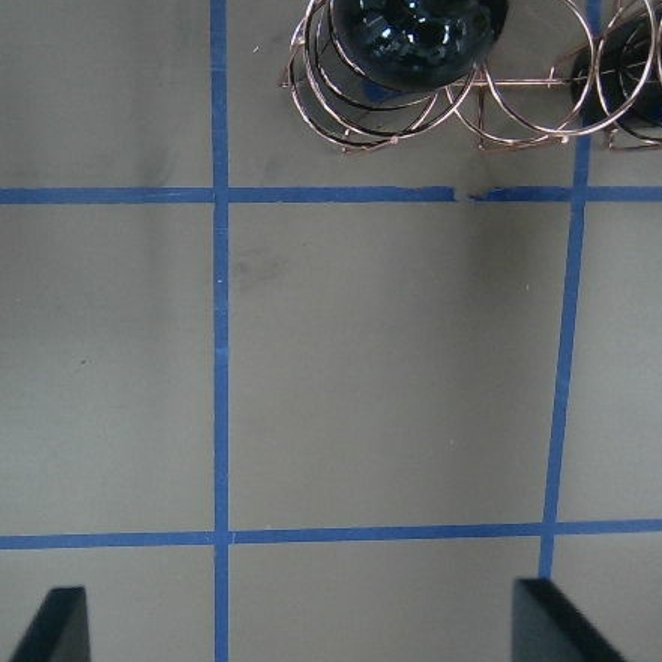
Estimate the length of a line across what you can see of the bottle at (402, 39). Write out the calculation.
True span ≈ 6.5 cm
Edge pixels: (335, 39), (496, 39)
Span in the image = 496 − 335 = 161 px
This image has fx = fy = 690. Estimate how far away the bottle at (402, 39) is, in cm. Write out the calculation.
Depth = focal length × true span / span in the image = 690 × 6.5 / 161 = 27.9 cm
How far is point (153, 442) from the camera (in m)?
0.480
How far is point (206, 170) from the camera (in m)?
0.446
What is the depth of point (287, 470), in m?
0.489
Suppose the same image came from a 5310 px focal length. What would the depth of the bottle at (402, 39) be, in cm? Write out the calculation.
Depth = focal length × true span / span in the image = 5310 × 6.5 / 161 = 214.4 cm
